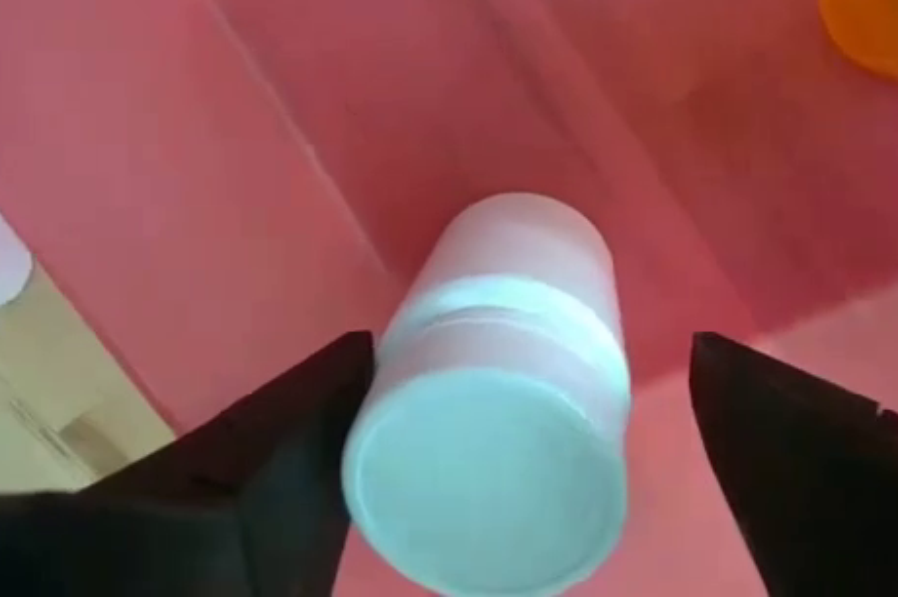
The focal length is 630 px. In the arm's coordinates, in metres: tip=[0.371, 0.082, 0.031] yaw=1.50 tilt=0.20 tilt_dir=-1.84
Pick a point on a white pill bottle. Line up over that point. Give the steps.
White pill bottle: at (500, 391)
Where the gripper would land: (545, 355)
Offset right in the image ≈ -0.002 m
Offset up in the image ≈ 0.012 m (measured parallel to the ground, though from here the point appears below the landing spot)
Image right, in the arm's axes = (cos(yaw), sin(yaw)) = (cos(1.50), sin(1.50)) = (0.071, 0.997)
Image up, in the arm's axes = (-sin(yaw), cos(yaw)) = (-0.997, 0.071)
Move = offset right * image right + offset up * image up = -0.002 * (0.071, 0.997) + 0.012 * (-0.997, 0.071) = (-0.012, -0.001) m
New position = tip + move = (0.371, 0.082) + (-0.012, -0.001) = (0.359, 0.081) m
Length of the move = sqrt((-0.012)^2 + (-0.001)^2) = 0.012 m
Lined up before moving (within 0.02 m)? 0.012 < 0.02, so yes
